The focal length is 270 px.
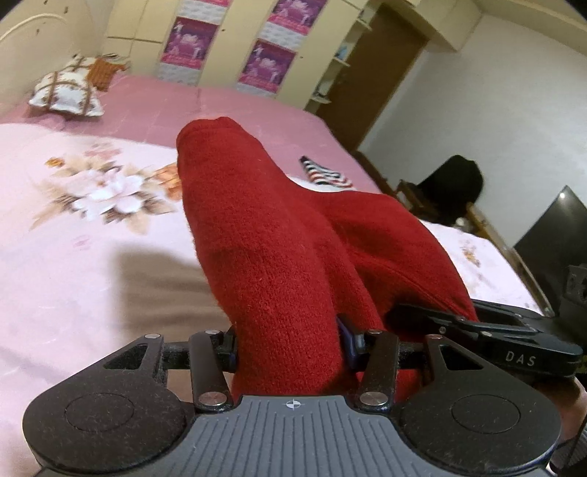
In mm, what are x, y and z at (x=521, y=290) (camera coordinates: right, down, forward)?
(836, 125, 746)

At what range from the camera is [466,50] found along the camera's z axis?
1.973 m

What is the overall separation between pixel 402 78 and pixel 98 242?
146.56 inches

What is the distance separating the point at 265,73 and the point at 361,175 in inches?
59.21

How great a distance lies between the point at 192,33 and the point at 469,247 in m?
2.449

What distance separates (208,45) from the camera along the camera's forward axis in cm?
173.7

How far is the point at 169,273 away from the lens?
30.6 cm

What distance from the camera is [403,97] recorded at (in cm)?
290.4

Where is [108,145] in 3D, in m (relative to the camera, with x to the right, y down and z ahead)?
(-0.351, -0.212, 0.408)

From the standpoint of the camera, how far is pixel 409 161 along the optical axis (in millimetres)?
2871

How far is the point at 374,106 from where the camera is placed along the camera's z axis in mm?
3060

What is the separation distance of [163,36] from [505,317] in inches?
103.42

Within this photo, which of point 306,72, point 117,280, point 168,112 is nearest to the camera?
point 117,280

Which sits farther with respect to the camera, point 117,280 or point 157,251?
point 157,251

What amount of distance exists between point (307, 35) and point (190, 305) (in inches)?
100.79

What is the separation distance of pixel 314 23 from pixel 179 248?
251.5cm

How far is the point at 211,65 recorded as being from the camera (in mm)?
1896

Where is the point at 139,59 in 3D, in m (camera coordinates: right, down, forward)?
(-1.306, -1.673, 1.617)

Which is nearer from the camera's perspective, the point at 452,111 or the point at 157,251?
the point at 157,251

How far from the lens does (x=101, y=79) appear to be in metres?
1.059

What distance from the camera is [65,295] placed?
21.6cm

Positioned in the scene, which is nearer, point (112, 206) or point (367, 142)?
point (112, 206)

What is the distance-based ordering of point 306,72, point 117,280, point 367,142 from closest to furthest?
point 117,280 < point 306,72 < point 367,142
